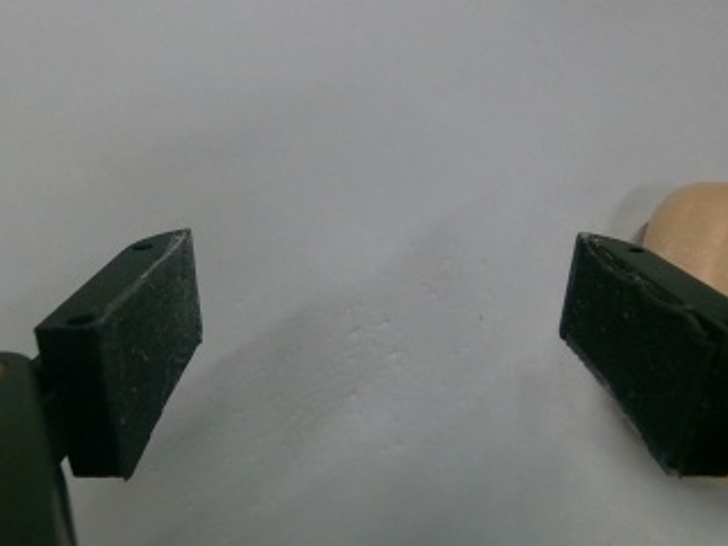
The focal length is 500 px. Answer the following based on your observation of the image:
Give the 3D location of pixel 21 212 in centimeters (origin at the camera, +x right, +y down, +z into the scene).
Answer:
(-9.8, -1.7, 13.7)

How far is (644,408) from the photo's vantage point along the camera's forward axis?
0.082m

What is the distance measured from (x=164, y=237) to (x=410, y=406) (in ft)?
0.249

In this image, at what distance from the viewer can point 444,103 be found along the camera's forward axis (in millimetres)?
179

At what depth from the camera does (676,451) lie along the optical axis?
76mm

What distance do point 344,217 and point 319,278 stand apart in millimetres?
22

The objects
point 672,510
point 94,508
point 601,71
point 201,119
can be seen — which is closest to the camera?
point 94,508

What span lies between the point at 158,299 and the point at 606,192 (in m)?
0.153

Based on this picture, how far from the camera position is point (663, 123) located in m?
0.192

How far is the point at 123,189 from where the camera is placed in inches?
5.72

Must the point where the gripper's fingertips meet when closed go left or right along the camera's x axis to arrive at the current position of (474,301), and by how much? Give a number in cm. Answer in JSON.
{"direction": "right", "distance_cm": 3.1}

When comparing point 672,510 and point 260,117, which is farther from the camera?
point 260,117

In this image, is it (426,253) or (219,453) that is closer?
(219,453)

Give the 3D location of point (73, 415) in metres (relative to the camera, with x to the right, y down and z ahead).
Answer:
(-0.043, 0.021, 0.071)

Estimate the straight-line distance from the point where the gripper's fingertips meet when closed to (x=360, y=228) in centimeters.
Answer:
4.5

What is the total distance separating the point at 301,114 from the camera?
6.58 inches

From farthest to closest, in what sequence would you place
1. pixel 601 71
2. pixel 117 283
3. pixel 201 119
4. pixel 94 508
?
pixel 601 71, pixel 201 119, pixel 94 508, pixel 117 283

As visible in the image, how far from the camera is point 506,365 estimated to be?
141 mm

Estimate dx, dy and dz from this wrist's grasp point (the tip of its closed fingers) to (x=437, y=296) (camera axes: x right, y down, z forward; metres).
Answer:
(0.020, 0.012, 0.039)

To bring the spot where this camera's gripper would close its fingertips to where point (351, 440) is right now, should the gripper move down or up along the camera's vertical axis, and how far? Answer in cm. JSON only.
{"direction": "down", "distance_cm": 4.7}

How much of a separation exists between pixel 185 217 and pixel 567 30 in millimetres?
173

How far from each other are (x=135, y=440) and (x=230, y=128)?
0.111 metres

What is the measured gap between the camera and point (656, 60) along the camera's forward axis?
0.207 metres

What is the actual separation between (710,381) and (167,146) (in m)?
0.149

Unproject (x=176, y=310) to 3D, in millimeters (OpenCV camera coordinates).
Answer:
(-36, 7, 93)

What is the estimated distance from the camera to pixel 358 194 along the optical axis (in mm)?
157

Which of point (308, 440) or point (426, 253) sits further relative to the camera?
point (426, 253)
